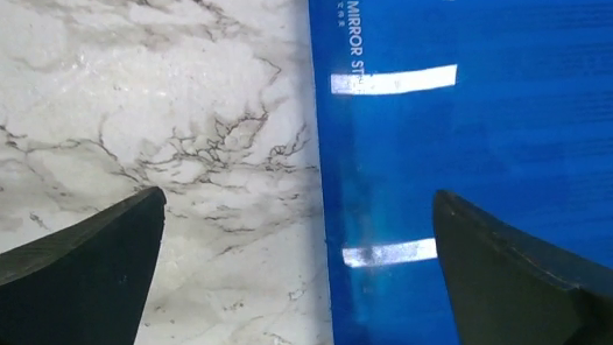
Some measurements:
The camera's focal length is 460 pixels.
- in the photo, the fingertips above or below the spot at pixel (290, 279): Above
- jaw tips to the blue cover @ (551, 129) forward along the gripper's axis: 0.111 metres
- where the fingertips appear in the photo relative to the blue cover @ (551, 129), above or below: Below
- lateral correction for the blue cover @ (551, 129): Right
